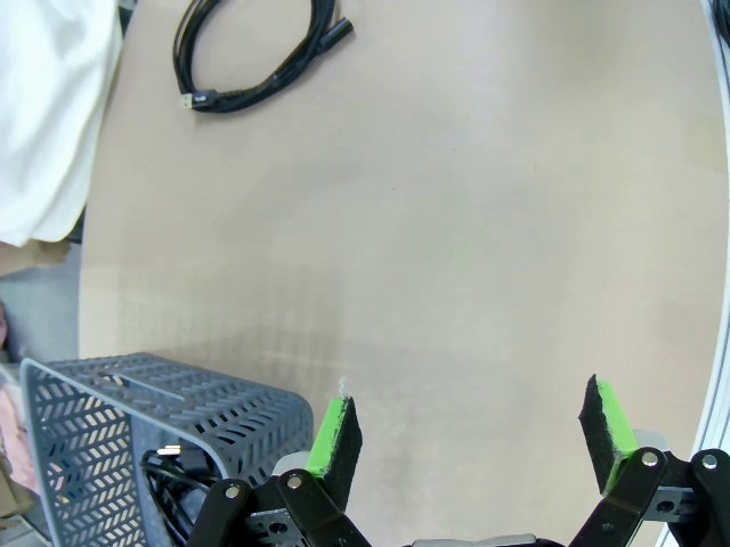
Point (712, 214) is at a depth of 22.0 cm.
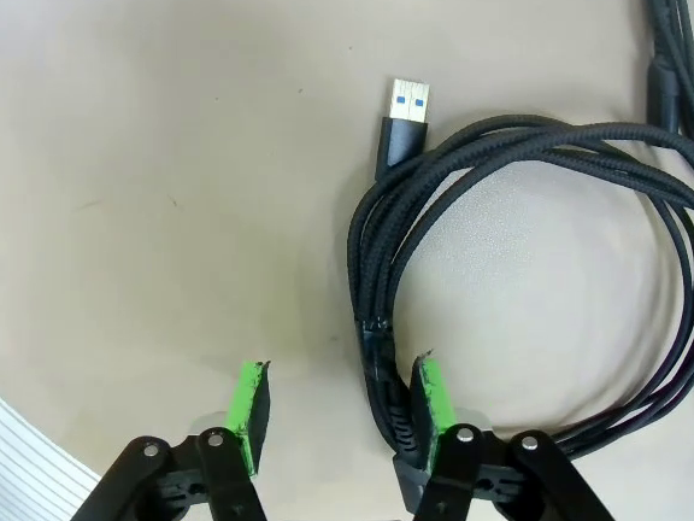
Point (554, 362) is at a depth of 17.2 cm.
